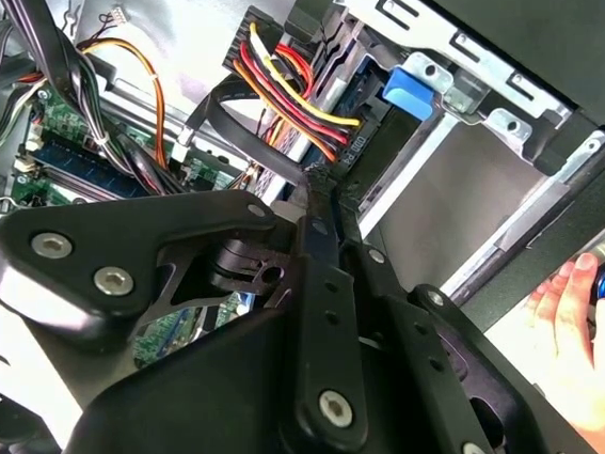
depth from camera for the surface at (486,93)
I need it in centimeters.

About 14.5 cm from the camera.

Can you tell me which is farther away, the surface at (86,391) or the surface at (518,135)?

The surface at (518,135) is further.

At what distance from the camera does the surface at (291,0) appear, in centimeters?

Somewhere near 26.4 cm.

